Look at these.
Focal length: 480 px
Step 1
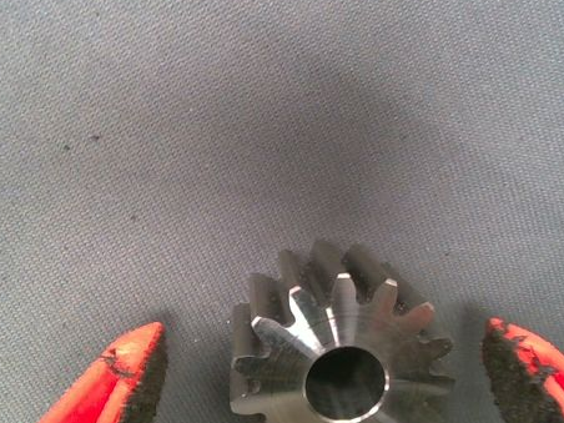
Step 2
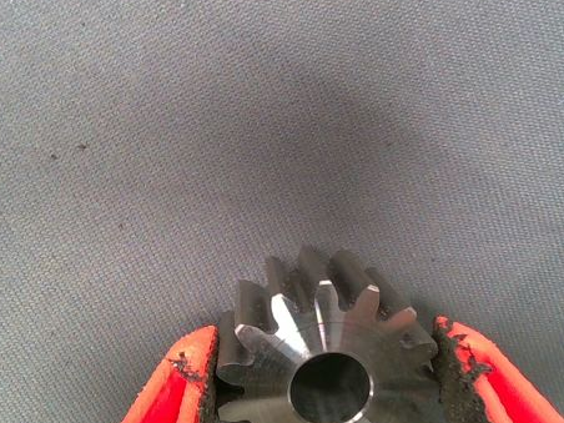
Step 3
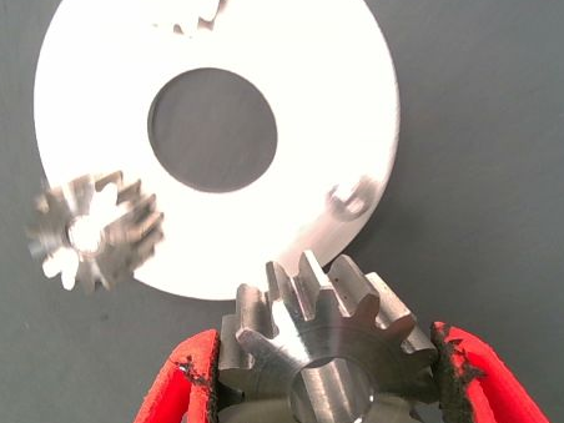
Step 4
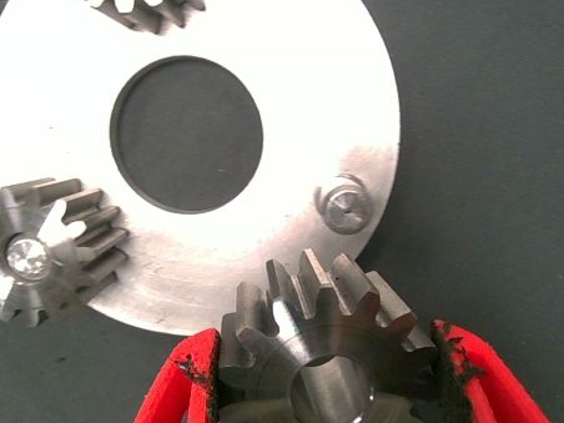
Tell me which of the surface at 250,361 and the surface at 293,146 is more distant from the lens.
surface at 293,146
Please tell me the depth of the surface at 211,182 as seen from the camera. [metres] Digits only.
0.167
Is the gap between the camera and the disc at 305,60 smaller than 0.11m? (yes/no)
no
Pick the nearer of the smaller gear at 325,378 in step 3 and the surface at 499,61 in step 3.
smaller gear at 325,378 in step 3
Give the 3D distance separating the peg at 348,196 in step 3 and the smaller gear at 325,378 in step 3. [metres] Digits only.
0.100
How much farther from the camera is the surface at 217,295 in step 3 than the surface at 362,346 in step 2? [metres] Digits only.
0.115
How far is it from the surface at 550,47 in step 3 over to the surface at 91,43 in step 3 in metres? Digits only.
0.171
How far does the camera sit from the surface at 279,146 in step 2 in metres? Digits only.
0.107
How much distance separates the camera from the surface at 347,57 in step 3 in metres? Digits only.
0.177
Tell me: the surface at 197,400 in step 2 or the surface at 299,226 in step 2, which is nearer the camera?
surface at 197,400 in step 2
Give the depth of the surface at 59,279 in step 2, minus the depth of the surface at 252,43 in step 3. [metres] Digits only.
-0.068
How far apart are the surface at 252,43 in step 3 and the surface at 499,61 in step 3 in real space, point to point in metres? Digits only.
0.094
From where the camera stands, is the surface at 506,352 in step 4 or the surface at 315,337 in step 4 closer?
surface at 315,337 in step 4
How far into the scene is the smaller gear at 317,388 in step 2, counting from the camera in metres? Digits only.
0.090
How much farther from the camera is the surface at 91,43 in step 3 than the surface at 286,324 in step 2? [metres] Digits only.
0.091
